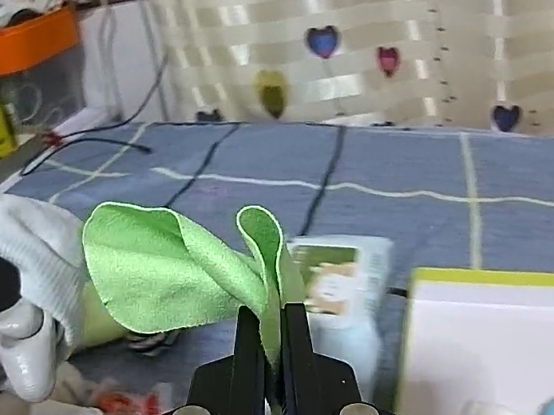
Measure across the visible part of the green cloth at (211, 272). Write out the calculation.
True span ≈ 6.0 cm
Endpoints: (82, 241), (303, 295)
Span in pixels = √((303 − 82)² + (295 − 241)²) = 228 px
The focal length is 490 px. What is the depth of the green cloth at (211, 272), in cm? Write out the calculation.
Depth = focal length × true span ÷ span in pixels = 490 × 6.0 ÷ 228 = 12.9 cm
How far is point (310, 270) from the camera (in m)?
0.327
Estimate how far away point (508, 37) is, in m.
0.590
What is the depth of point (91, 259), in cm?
12.5
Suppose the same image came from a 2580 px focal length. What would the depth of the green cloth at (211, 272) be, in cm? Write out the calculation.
Depth = focal length × true span ÷ span in pixels = 2580 × 6.0 ÷ 228 = 67.9 cm
